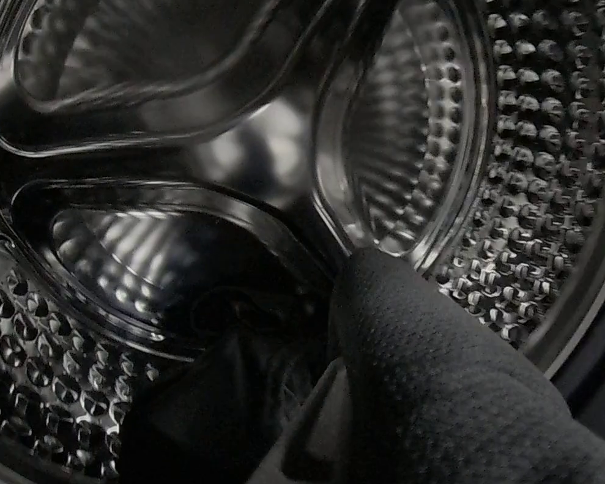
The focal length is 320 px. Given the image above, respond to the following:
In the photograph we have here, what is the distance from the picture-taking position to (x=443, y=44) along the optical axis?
284 millimetres

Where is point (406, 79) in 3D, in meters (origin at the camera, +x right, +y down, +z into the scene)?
(0.103, -0.167, 0.286)

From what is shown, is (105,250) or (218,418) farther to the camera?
(105,250)

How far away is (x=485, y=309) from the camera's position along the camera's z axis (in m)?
0.29

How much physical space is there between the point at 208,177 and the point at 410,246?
0.25 meters

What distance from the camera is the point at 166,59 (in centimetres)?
21.8

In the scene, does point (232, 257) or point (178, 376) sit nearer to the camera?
point (178, 376)

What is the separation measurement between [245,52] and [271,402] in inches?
10.15

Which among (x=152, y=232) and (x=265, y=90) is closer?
(x=265, y=90)

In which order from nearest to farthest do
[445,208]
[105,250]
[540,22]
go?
[540,22] → [105,250] → [445,208]

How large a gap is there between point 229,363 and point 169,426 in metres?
0.06

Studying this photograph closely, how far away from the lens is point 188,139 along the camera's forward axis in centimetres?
23.7

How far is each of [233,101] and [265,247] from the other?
0.14 metres

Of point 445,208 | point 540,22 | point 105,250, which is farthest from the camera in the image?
point 445,208

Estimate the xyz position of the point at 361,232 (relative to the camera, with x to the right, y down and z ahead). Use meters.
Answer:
(0.060, -0.010, 0.321)

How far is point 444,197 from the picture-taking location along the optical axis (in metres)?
0.37

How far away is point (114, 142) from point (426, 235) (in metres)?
0.35

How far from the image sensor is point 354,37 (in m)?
0.23

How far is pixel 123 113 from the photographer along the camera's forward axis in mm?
233

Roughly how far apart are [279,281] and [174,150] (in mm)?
156

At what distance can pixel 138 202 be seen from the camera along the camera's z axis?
0.888 ft

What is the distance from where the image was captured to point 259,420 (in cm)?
21.2

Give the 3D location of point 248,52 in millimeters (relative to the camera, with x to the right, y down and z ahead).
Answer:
(-47, -144, 220)
